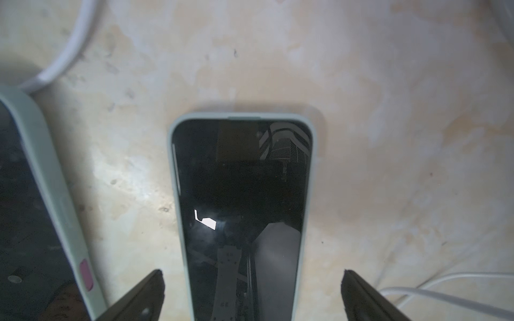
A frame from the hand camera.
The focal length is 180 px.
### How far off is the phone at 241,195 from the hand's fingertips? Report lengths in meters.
0.039 m.

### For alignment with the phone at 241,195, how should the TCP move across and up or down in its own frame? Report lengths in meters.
0.008 m to the left and 0.029 m up.

